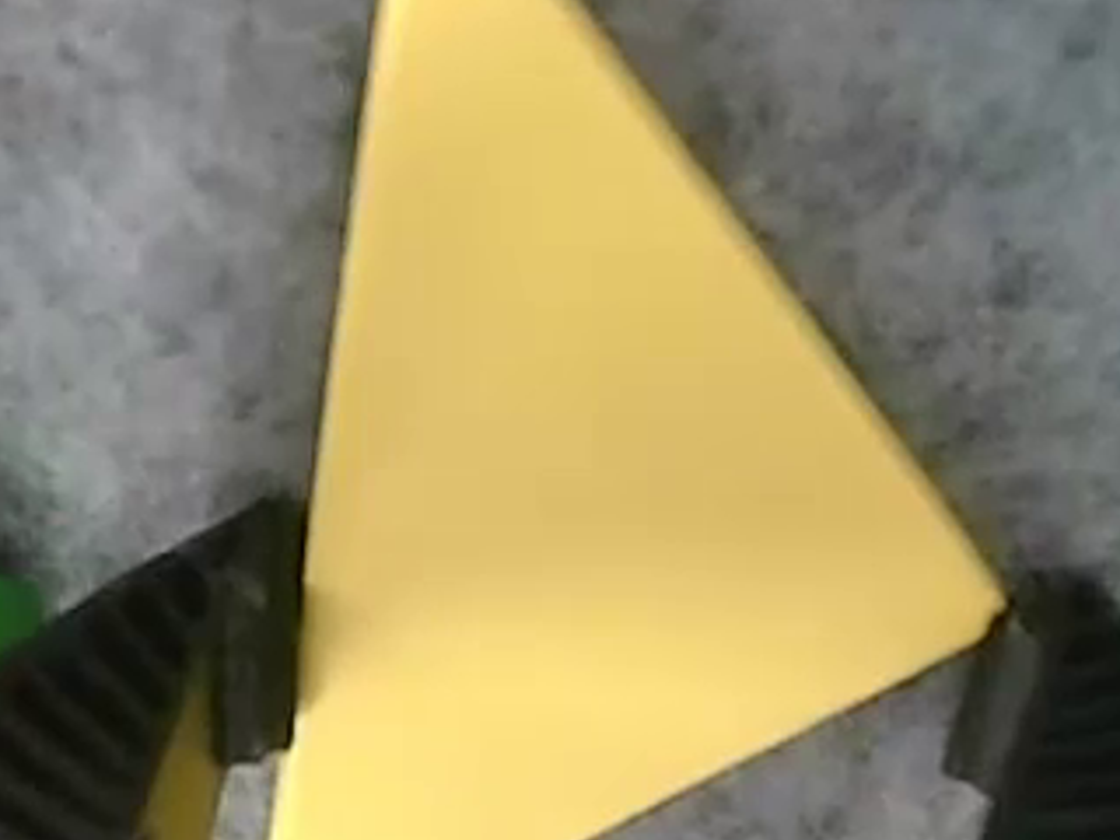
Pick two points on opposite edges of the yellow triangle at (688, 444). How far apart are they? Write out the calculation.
Physical size ≈ 4.0 cm
Edges: (326, 398), (923, 475)
Size in the image = sqrt((923 - 326)^2 + (475 - 398)^2) = 602 px
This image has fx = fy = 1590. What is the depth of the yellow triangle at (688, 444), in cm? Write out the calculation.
Depth = focal length * physical size / size in the image = 1590 * 4.0 / 602 = 10.6 cm
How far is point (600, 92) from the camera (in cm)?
9.5
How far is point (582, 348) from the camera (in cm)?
10.1
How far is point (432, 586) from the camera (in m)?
0.11
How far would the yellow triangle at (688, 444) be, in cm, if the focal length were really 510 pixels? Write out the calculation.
Depth = focal length * physical size / size in the image = 510 * 4.0 / 602 = 3.4 cm
